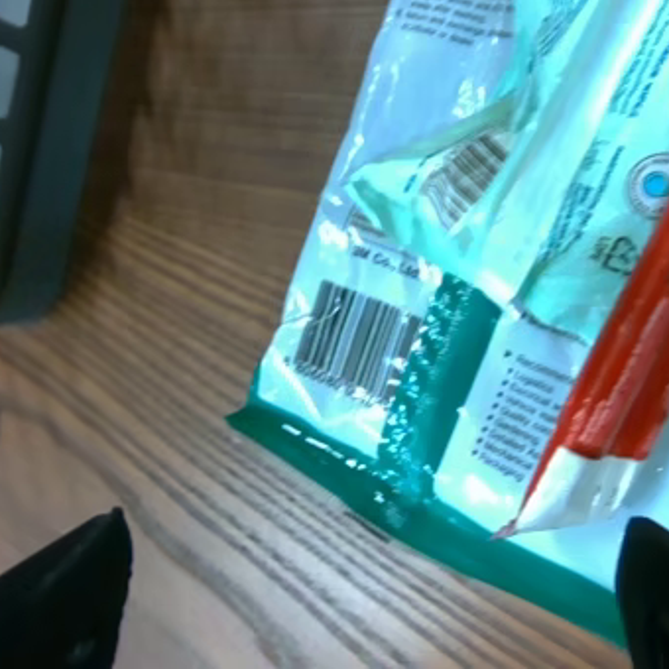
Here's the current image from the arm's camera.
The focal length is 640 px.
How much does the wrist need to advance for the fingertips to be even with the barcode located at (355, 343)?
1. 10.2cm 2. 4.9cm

1

